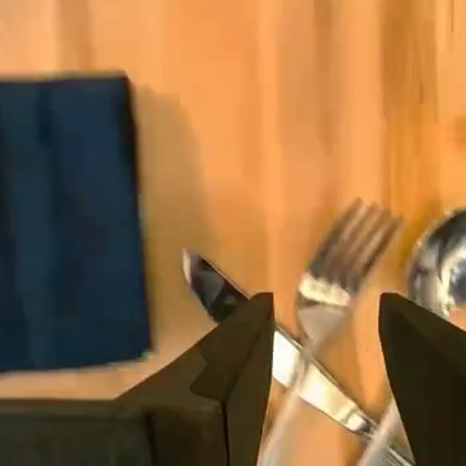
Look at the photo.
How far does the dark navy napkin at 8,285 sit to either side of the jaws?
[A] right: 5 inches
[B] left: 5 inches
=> B
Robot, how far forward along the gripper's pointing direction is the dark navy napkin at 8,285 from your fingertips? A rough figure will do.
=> 2 inches
